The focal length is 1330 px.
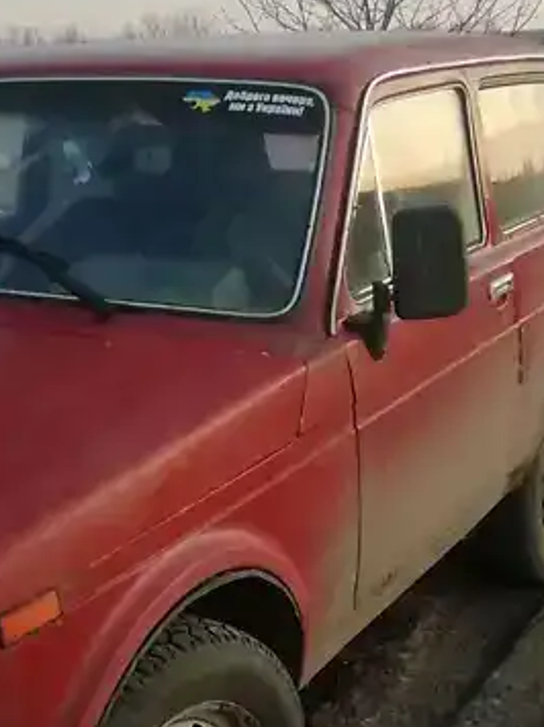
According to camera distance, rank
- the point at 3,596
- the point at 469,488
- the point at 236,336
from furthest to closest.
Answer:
the point at 469,488 > the point at 236,336 > the point at 3,596

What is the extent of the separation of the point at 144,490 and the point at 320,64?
1.58 m

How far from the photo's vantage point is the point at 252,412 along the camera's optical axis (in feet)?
9.74

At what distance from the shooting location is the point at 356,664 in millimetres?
4651

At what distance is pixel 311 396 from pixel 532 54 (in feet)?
8.32

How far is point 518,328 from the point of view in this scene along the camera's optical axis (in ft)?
14.9

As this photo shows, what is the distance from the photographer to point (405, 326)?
12.0 ft

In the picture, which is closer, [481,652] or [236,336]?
[236,336]

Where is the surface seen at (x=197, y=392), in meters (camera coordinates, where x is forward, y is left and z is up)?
(2.93, 0.16, -0.06)

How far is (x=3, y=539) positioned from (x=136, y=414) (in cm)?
57

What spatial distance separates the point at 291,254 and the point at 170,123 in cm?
53

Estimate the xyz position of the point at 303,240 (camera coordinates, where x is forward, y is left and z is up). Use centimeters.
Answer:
(340, -8, 31)

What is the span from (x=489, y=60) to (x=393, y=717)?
2.26 meters

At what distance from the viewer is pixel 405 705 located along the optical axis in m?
4.34

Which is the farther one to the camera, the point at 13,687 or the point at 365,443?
the point at 365,443

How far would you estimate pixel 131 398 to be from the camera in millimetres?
2863

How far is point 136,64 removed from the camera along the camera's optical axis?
3736 mm

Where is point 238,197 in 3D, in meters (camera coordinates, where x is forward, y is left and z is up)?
(3.49, 0.09, 0.43)

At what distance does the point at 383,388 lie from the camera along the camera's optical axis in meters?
3.53

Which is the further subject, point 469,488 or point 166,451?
point 469,488

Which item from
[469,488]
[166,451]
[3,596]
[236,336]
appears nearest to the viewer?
[3,596]

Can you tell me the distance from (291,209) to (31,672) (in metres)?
1.54

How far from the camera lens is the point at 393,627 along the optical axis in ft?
16.2
